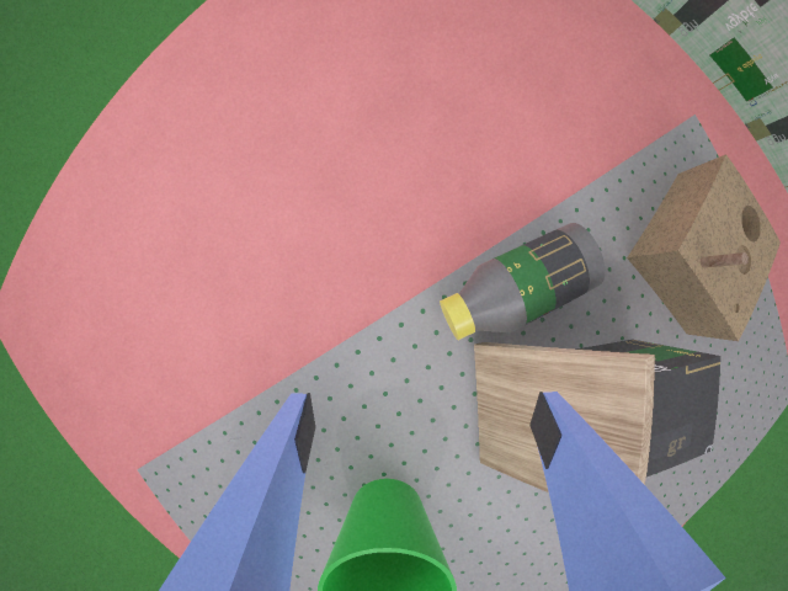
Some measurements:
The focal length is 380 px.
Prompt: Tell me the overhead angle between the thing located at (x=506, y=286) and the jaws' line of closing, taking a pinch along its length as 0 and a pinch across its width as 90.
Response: 25 degrees

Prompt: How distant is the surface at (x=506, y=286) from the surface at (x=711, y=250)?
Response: 0.17m

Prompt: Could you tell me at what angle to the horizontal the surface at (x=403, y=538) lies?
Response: 84 degrees

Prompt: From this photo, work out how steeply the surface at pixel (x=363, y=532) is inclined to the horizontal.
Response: 83 degrees

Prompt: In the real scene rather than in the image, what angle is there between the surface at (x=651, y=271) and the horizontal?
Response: 90 degrees

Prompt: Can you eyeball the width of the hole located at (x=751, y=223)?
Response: 0.03m

